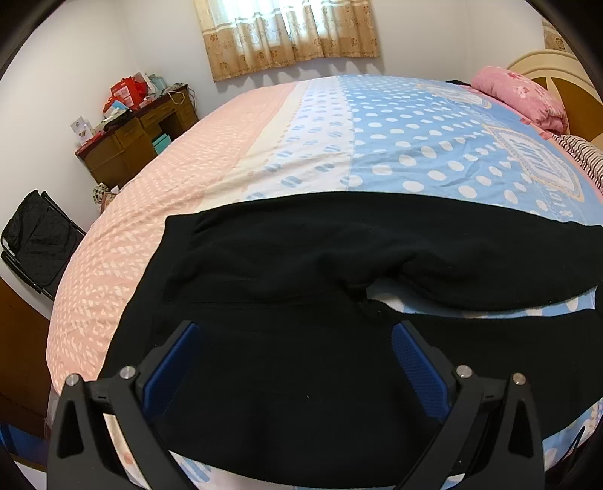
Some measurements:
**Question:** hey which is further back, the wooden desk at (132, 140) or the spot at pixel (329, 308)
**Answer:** The wooden desk at (132, 140) is further away.

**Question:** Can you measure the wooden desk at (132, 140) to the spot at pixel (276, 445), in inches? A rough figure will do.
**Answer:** approx 76 inches

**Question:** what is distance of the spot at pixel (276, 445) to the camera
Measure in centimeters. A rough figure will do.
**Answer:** Maybe 12 centimeters.

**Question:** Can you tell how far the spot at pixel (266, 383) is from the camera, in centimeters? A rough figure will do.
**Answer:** Maybe 15 centimeters.

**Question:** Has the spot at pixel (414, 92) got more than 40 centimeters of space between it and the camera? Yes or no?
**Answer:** yes

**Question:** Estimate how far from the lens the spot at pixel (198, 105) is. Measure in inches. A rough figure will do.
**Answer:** Its depth is about 75 inches.

